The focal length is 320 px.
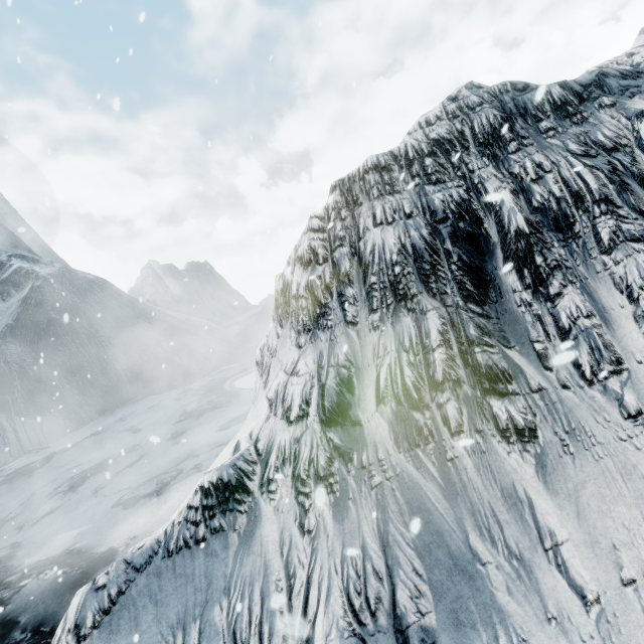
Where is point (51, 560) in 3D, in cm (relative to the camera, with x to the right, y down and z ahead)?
(-454, 402, 541)

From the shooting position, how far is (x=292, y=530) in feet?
10.1

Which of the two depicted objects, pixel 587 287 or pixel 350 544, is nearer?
pixel 350 544

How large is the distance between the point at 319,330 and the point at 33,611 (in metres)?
5.23

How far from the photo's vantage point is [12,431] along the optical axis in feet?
51.2

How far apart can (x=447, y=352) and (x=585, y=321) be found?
1.34m

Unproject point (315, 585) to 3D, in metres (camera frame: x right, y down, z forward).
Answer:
(-0.05, 2.17, 2.66)

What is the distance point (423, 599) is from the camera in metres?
2.42

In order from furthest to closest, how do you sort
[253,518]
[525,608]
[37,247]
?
[37,247] → [253,518] → [525,608]

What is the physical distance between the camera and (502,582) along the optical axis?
7.91ft

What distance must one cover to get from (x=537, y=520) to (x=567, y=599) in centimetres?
48

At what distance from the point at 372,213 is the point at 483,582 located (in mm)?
4228

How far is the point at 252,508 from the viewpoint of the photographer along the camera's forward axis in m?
3.41

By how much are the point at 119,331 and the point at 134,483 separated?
17.0 m

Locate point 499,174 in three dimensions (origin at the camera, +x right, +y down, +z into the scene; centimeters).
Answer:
(235, -195, 427)

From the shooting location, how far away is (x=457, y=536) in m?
2.68

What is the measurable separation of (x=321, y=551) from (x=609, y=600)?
2.05m

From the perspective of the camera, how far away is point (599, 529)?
240 centimetres

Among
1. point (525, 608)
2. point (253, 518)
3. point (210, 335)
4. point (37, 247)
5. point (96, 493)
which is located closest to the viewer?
point (525, 608)

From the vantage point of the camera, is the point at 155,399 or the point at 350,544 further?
the point at 155,399

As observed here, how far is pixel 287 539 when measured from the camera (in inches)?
120

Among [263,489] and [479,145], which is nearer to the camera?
[263,489]

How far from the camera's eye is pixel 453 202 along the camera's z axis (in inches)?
168
